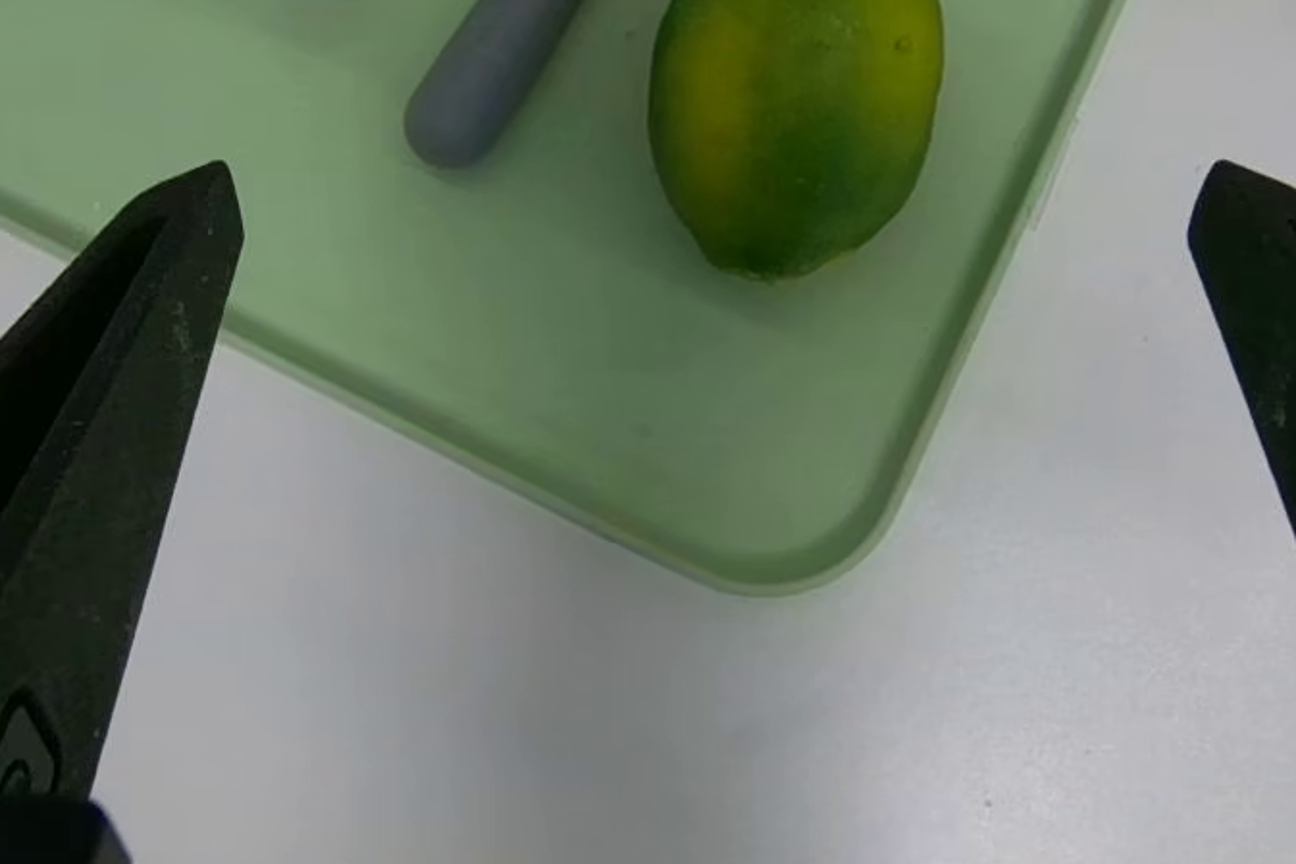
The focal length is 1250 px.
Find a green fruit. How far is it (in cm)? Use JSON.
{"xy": [802, 25], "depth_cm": 25.4}
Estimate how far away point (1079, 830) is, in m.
0.284
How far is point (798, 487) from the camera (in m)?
0.303
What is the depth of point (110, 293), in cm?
10.0
